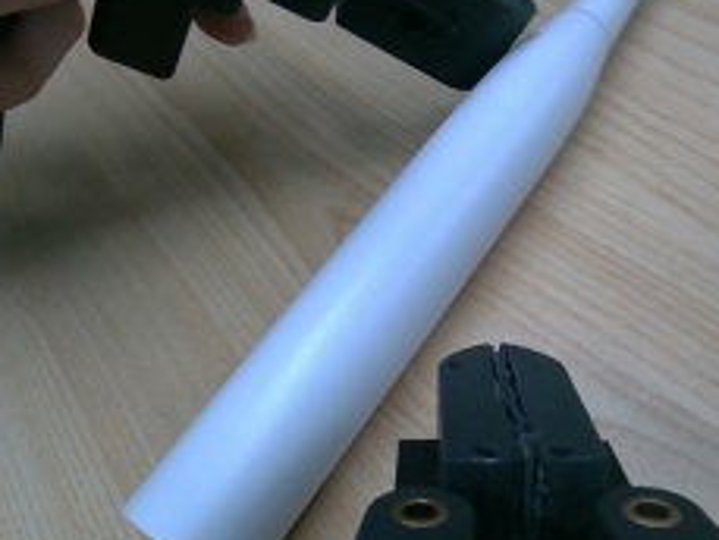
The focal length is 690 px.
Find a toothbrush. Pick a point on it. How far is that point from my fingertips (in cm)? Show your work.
Where the fingertips would meet: at (492, 397), depth: about 11.2 cm
Toothbrush: at (324, 372), depth: about 12.1 cm
Ahead = object depth - fingertip depth = 12.1 - 11.2 = 0.9 cm
Right of the fingertips: about -2.9 cm
Down from the fingertips: about -0.4 cm
Total distance = sqrt(ahead^2 + right^2 + down^2) = sqrt(0.9^2 + (-2.9)^2 + (-0.4)^2) = 3.1 cm
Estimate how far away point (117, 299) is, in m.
0.171
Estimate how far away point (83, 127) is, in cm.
21.6
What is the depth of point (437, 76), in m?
0.161
